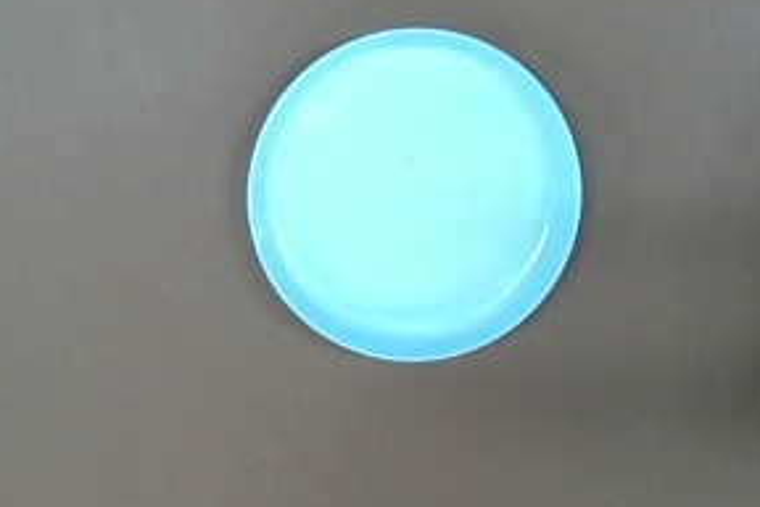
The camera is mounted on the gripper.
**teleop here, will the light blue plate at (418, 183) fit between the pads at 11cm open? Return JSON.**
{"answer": false}

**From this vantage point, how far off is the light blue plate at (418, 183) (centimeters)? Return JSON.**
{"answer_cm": 58.5}

